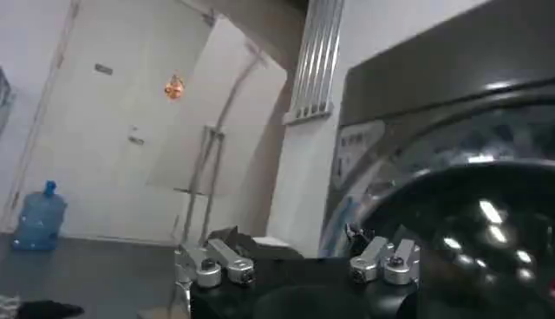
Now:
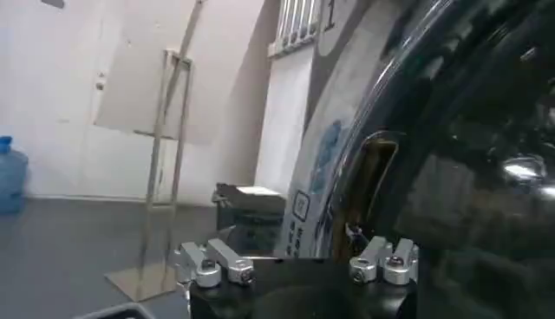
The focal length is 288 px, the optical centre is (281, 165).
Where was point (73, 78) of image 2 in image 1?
[111, 131]
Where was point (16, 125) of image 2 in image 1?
[59, 172]
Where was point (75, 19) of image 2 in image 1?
[119, 83]
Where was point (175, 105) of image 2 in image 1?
[208, 168]
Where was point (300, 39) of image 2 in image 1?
[311, 113]
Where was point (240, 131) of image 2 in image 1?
[252, 182]
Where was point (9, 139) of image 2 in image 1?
[54, 184]
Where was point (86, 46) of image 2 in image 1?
[125, 105]
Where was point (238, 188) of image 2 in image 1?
[253, 238]
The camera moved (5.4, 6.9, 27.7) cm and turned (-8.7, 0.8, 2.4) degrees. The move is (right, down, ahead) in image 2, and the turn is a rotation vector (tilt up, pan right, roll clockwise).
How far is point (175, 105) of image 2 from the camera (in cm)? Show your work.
Match in image 1: (208, 168)
Lens distortion: small
Without the rotation = (208, 168) rotated by (8.7, -0.8, -2.4) degrees = (202, 127)
Shift in x = 202 - 175 = 27 px
Pixels from centre = 202 - 281 = -79 px
Depth = (focal length × move right - pixels from centre × move ahead) / shift = (288 × 5.4 - (-79) × 27.7) / 27 = (1555.2 - (-2188.3)) / 27 = 3743.5 / 27 = 138.6 cm
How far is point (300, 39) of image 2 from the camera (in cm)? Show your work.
Match in image 1: (311, 113)
Lens distortion: small
Without the rotation = (311, 113) rotated by (8.7, -0.8, -2.4) degrees = (305, 65)
Shift in y = 65 - 39 = 26 px
Pixels from centre = 65 - 165 = -100 px
Depth = (focal length × move down - pixels from centre × move ahead) / shift = (288 × 6.9 - (-100) × 27.7) / 26 = (1987.2 - (-2770)) / 26 = 4757.2 / 26 = 183.0 cm
